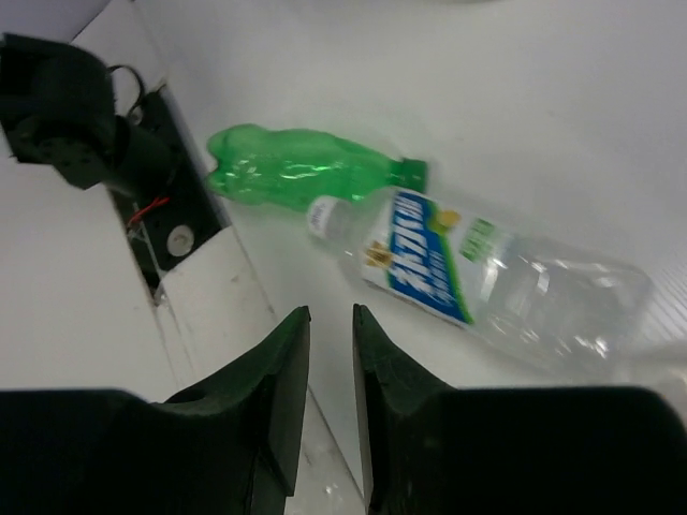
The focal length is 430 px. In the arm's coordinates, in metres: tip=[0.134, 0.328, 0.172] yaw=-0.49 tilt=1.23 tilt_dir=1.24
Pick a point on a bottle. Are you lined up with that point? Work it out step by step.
Bottle: pixel (292, 166)
Going straight down, the gripper lands at: (428, 354)
Gap right in the picture ≈ -0.074 m
Gap up in the picture ≈ 0.128 m
Picture right, in the arm's axes = (cos(yaw), sin(yaw)) = (cos(-0.49), sin(-0.49)) = (0.882, -0.471)
Picture up, in the arm's axes = (-sin(yaw), cos(yaw)) = (0.471, 0.882)
Move = gap right × picture right + gap up × picture up = -0.074 × (0.882, -0.471) + 0.128 × (0.471, 0.882) = (-0.005, 0.148) m
Target = tip + move = (0.134, 0.328) + (-0.005, 0.148) = (0.129, 0.476) m
Distance to move = √((-0.005)² + 0.148²) = 0.148 m
Lined up (within 0.02 m)? 0.148 ≥ 0.02, so no
